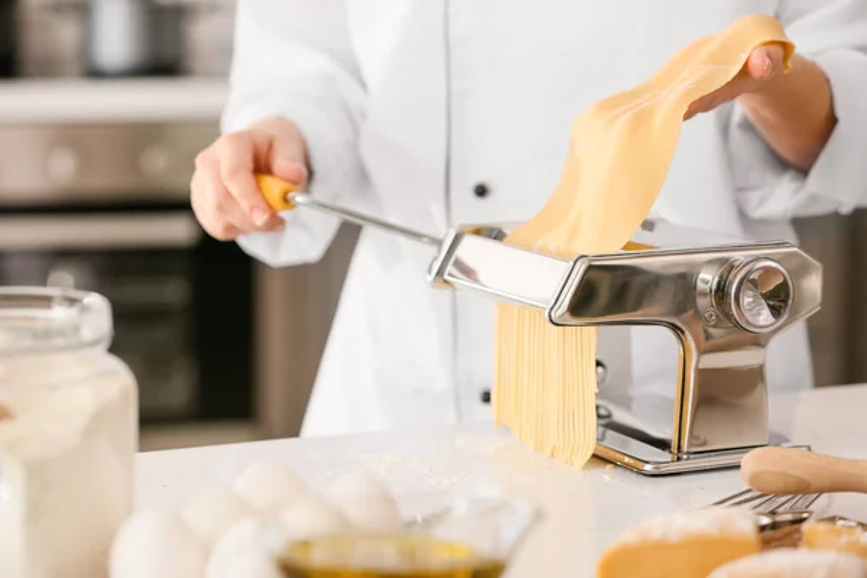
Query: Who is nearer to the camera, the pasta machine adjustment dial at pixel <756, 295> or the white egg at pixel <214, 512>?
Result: The white egg, by the look of it.
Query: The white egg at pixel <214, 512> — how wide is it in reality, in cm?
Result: About 3.6 centimeters, judging by the image.
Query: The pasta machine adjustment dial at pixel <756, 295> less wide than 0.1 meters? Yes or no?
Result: Yes
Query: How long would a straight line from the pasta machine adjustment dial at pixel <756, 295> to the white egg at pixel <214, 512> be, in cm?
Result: approx 47.6 centimeters
